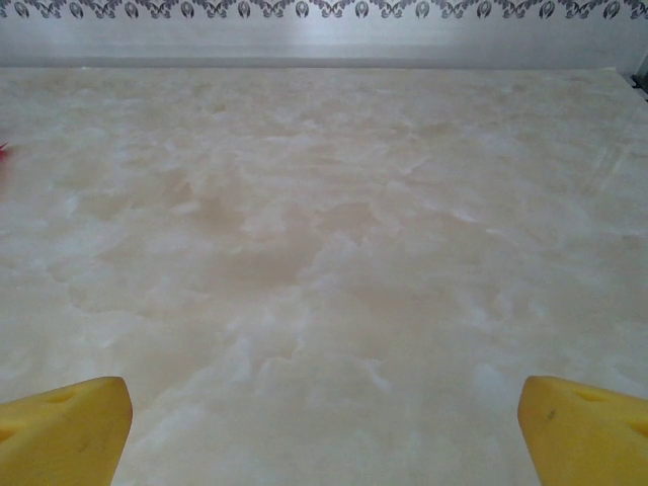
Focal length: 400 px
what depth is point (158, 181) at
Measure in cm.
27.9 cm
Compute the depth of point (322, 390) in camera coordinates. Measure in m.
0.174 m
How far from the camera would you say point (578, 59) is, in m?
0.407 m
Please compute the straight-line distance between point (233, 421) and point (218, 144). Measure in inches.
8.5 in
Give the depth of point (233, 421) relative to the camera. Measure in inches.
6.5 in
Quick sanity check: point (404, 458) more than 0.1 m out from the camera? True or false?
true
